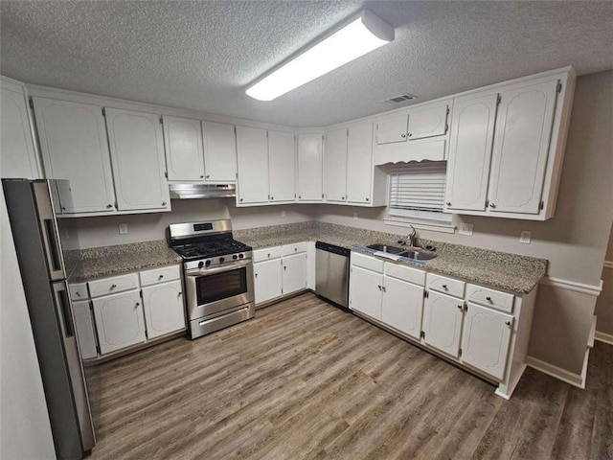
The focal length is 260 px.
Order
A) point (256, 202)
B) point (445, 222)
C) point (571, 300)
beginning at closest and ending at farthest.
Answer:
point (571, 300) < point (445, 222) < point (256, 202)

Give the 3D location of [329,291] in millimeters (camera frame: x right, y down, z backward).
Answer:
(330, 868, -3596)

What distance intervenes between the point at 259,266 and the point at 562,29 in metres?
3.22

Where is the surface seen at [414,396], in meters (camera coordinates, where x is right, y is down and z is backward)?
(0.88, 1.36, -2.09)

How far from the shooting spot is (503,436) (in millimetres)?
1754

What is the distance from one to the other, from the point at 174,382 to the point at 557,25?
358cm

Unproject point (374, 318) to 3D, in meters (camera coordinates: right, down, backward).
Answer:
(0.81, 1.06, -3.06)

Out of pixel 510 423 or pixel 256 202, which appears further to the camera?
pixel 256 202

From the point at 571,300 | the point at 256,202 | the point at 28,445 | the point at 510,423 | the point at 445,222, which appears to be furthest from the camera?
the point at 256,202

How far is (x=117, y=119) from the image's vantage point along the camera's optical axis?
2.50m

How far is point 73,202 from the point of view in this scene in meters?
2.36

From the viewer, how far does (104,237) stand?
9.11 ft

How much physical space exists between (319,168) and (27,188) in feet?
10.3

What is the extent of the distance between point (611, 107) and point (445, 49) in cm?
145

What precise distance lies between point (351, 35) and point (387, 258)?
2058 mm

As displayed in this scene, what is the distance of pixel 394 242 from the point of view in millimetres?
3354

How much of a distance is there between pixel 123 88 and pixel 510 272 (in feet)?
12.3

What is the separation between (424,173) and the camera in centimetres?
307

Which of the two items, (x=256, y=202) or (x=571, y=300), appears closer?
(x=571, y=300)

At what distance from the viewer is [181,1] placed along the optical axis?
1.18 m

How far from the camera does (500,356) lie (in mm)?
2055

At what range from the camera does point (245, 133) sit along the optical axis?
336cm

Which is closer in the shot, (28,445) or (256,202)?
(28,445)
